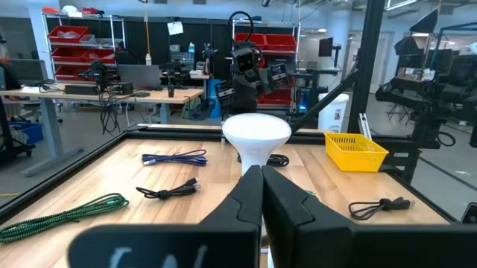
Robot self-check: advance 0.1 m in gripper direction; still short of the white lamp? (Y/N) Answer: Y
